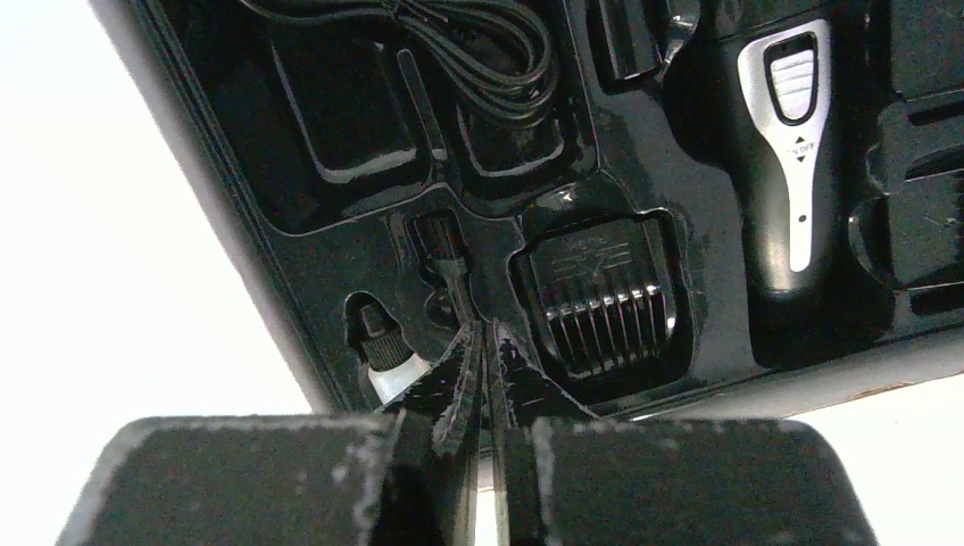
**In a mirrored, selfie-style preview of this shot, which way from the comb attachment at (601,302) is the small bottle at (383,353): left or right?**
Right.

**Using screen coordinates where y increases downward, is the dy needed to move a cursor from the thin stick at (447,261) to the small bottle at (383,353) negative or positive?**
Positive.

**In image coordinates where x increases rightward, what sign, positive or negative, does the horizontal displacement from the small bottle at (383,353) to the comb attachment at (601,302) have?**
Positive.

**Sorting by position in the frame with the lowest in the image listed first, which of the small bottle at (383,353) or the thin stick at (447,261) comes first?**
The small bottle.

